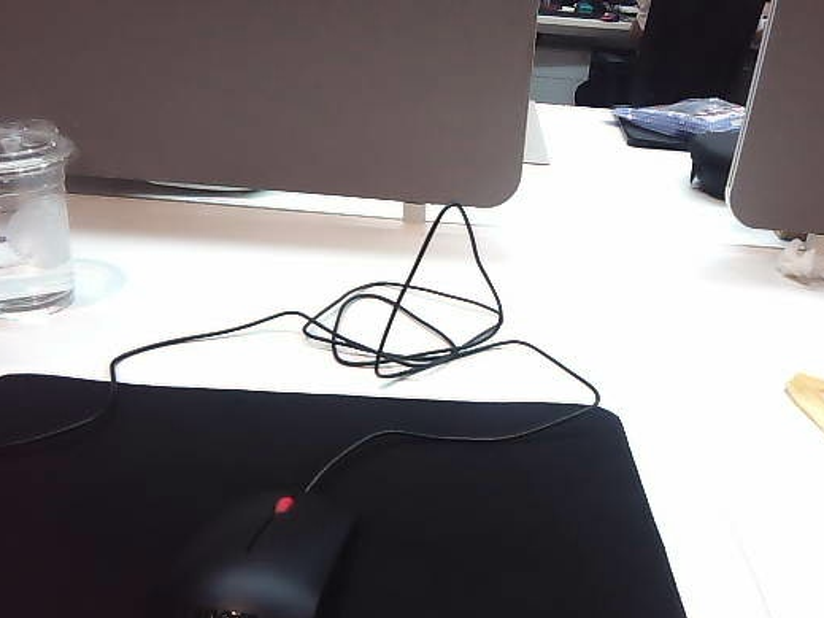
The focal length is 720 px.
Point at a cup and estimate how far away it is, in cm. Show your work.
Position in the image: (19, 231)
Edges: (21, 123), (21, 316)
Size in the image = 316 - 123 = 193 px
True size ~ 12.5 cm
Depth = focal length * true size / size in the image = 720 * 12.5 / 193 = 46.6 cm
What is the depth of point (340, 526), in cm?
30.1
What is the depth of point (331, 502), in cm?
31.5
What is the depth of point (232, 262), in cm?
58.5
